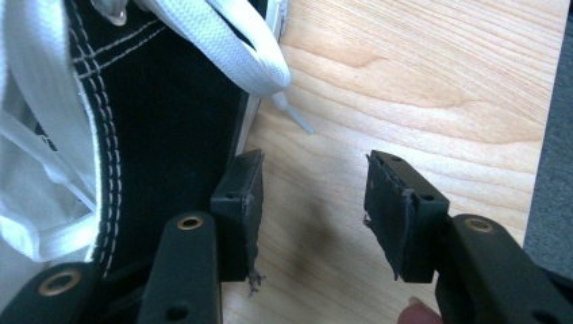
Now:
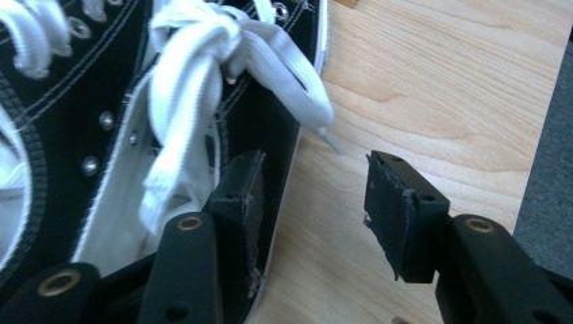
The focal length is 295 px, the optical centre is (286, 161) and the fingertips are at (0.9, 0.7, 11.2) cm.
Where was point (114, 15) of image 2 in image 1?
out of view
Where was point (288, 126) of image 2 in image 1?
[230, 97]
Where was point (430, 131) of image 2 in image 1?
[420, 99]
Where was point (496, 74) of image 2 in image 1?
[494, 28]
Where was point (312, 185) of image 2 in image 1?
[276, 174]
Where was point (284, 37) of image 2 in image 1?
out of view
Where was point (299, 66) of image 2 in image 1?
[236, 10]
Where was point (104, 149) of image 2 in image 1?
out of view
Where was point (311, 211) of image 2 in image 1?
[277, 207]
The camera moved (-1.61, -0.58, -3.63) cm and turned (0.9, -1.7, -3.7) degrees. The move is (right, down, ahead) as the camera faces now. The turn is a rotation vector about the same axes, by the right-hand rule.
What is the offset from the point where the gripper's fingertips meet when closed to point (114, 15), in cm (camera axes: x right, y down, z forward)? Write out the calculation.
Same point in image 1: out of view, so can't triangulate
Estimated depth ≈ 13.8 cm
Right of the camera = (x - centre x) × depth / focal length = (114 - 286) × 13.8 / 295 = -8.0 cm
Down from the camera = (y - centre y) × depth / focal length = (15 - 161) × 13.8 / 295 = -6.8 cm
From the fingertips = (right, down, depth) - fingertips = (-8.0, -6.8, 13.8) - (0.9, 0.7, 11.2) = (-8.9, -7.5, 2.6) cm
Is that point where the fingertips would close? no
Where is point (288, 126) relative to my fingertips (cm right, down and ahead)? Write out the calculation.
Same point in image 1: (230, 97)
Lens distortion: small
Corrected for the turn = (230, 97) rotated by (-0.9, 1.7, 3.7) degrees = (243, 99)
Shift in x = 243 - 288 = -45 px
Pixels from centre = 243 - 286 = -43 px
Depth = (focal length × move right - pixels from centre × move ahead) / shift = (295 × (-1.61) - (-43) × (-3.63)) / (-45) = (-474.95 - 156.09) / (-45) = -631.04 / (-45) = 14.0 cm
Right of the camera = (x - centre x) × depth / focal length = (288 - 286) × 14.0 / 295 = 0.1 cm
Down from the camera = (y - centre y) × depth / focal length = (126 - 161) × 14.0 / 295 = -1.7 cm
From the fingertips = (right, down, depth) - fingertips = (0.1, -1.7, 14.0) - (0.9, 0.7, 11.2) = (-0.8, -2.4, 2.8) cm
Is that point where the fingertips would close? no
